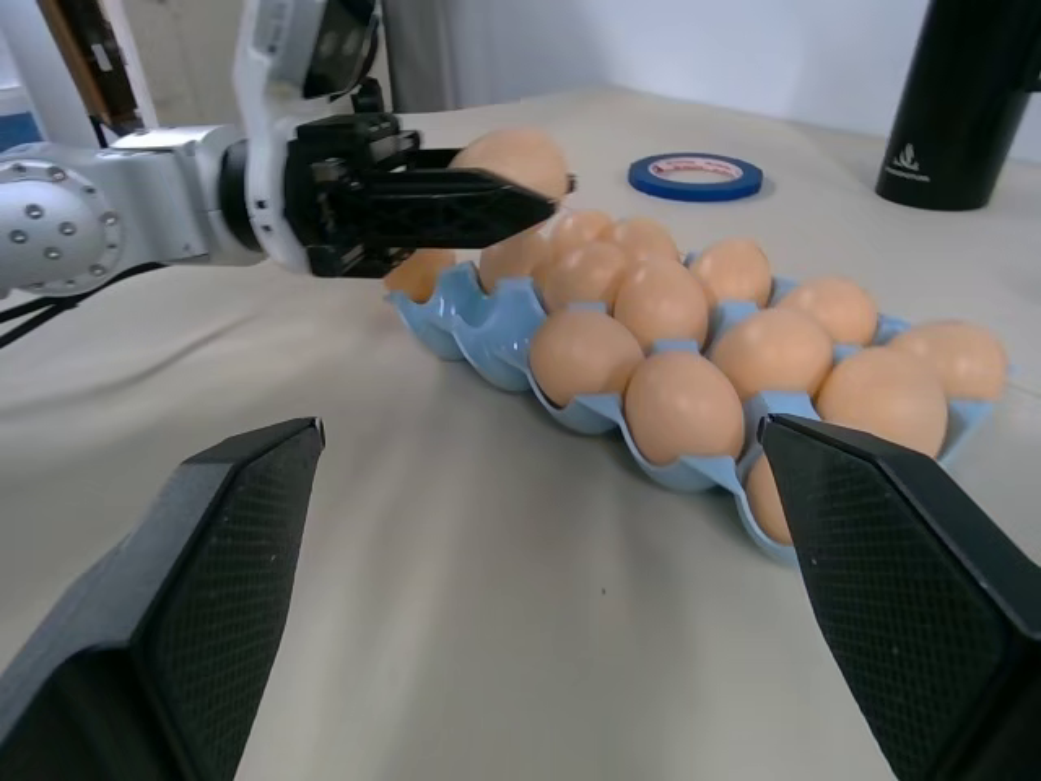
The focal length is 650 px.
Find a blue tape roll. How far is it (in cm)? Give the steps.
Location: (648, 174)
Edges: (628, 177), (762, 177)
Size in the image = 762 - 628 = 134 px
Real size ≈ 11.7 cm
Depth = focal length × real size / size in the image = 650 × 11.7 / 134 = 56.8 cm
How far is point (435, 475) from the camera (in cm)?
25.9
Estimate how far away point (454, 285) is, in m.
0.34
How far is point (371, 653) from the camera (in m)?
0.19
